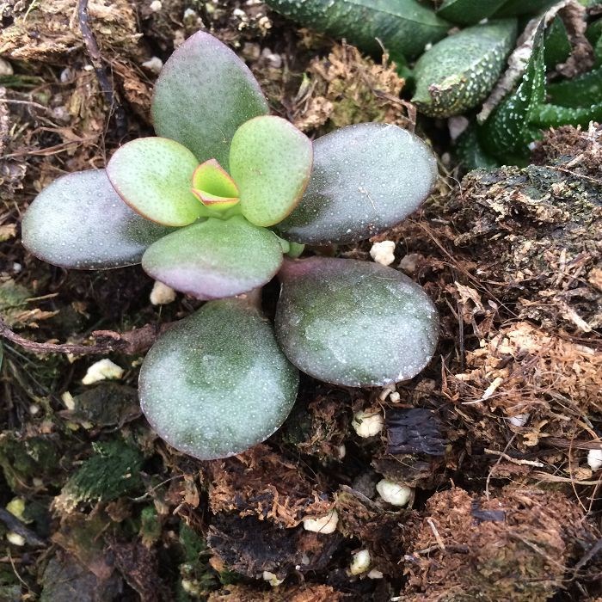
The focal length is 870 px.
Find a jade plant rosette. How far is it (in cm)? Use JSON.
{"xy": [242, 242], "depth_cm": 14.9}
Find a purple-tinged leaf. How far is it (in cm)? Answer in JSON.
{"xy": [217, 382], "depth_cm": 15.2}
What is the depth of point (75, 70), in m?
0.181
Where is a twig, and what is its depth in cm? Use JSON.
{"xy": [514, 459], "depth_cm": 15.1}
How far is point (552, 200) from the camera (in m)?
0.158
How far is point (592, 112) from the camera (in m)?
0.175
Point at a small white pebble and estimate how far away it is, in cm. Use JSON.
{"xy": [102, 371], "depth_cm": 17.8}
